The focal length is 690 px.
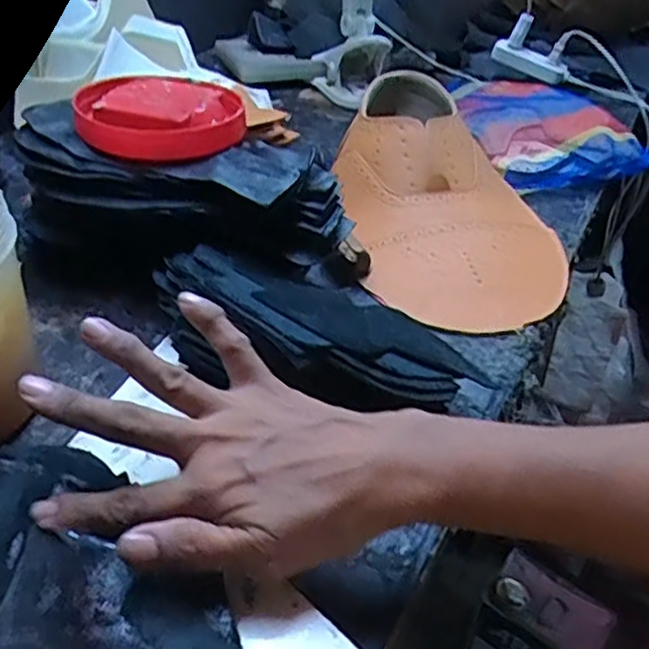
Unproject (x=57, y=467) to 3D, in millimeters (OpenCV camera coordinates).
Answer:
(-133, 71, 346)

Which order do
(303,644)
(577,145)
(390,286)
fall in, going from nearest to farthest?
(303,644) → (390,286) → (577,145)

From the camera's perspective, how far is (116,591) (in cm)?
28.9

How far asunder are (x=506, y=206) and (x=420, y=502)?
380mm

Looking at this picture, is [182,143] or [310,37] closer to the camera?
[182,143]

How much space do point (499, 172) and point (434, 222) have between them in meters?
0.149

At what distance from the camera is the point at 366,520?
0.971 feet

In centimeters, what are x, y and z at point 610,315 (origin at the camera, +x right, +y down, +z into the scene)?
(49.0, -1.6, 119.0)

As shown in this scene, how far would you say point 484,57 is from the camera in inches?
37.44

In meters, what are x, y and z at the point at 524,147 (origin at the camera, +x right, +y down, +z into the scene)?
(0.210, -0.185, 0.728)

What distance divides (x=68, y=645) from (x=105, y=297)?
0.998 ft

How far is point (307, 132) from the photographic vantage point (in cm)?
79.6

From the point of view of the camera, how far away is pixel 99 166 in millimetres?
474

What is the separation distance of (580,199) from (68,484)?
0.540 m

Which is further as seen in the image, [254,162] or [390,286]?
[390,286]

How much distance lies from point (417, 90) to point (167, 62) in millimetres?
335

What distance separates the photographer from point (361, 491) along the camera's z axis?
29.5 cm

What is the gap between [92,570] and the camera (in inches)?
11.76

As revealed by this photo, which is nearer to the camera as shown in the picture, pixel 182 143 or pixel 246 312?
pixel 246 312

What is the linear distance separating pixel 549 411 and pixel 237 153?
32.12 inches

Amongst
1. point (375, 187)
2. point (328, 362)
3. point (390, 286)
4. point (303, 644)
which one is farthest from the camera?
point (375, 187)

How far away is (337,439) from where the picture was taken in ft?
1.012

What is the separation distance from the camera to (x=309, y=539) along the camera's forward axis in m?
0.291
